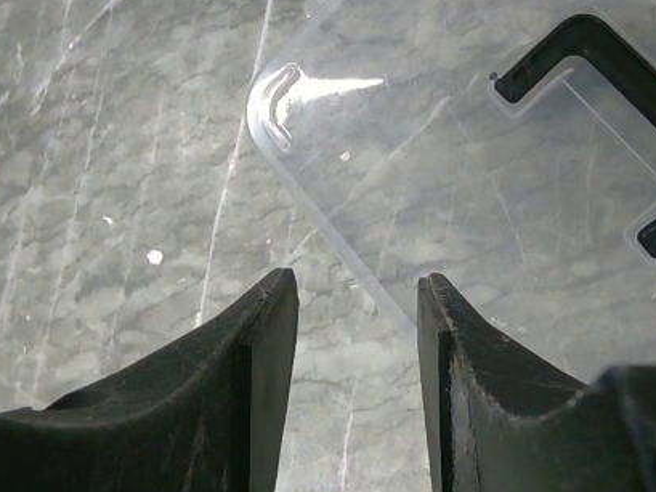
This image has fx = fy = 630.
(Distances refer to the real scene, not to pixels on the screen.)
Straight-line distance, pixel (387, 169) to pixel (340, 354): 76 mm.
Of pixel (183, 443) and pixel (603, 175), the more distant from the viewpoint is pixel (603, 175).
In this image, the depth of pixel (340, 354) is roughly 255 mm.
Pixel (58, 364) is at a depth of 305 mm.
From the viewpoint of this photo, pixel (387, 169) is 247 mm away.
